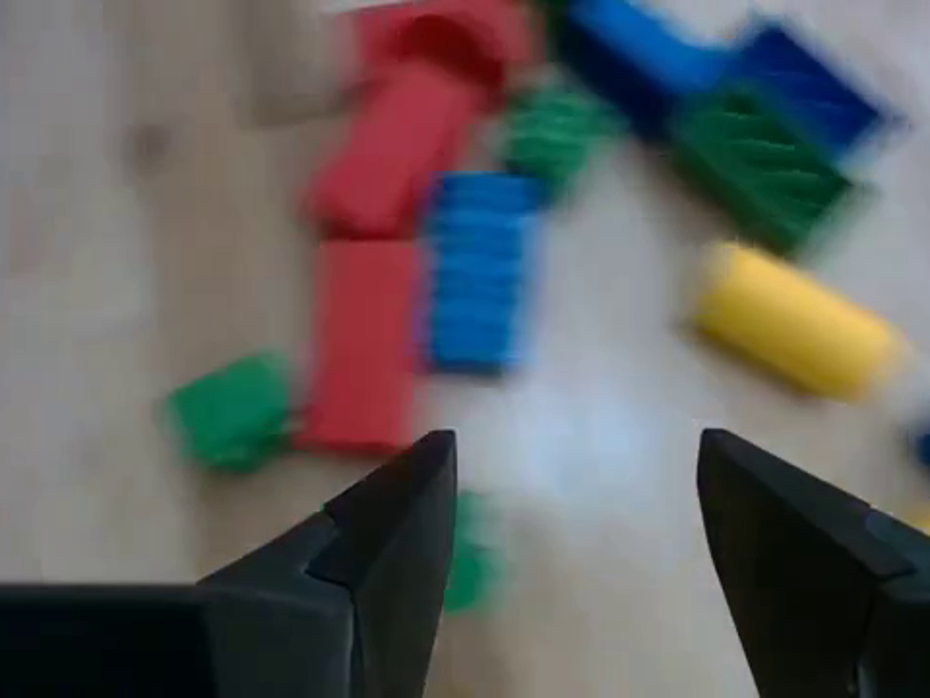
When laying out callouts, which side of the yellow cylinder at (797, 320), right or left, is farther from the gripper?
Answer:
right
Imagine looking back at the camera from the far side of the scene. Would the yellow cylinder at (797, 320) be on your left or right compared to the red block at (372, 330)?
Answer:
left
